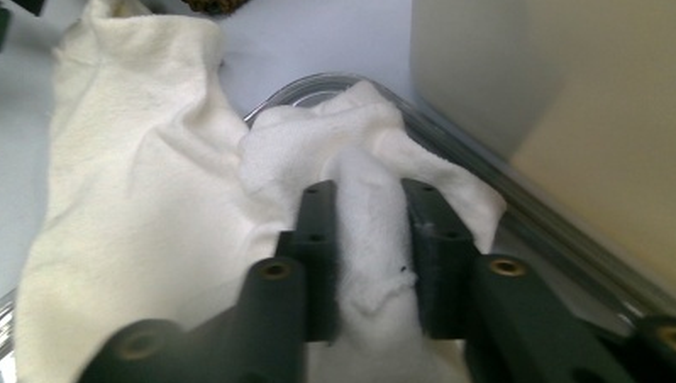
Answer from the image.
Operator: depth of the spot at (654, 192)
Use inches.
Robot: 3.3
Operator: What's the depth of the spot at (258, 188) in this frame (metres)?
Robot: 0.098
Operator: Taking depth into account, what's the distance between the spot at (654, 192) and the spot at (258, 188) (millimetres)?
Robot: 94
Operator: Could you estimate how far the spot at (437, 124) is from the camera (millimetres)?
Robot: 130
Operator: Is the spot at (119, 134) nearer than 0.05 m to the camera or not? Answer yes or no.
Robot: No
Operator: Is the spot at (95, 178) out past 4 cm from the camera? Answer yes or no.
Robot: Yes
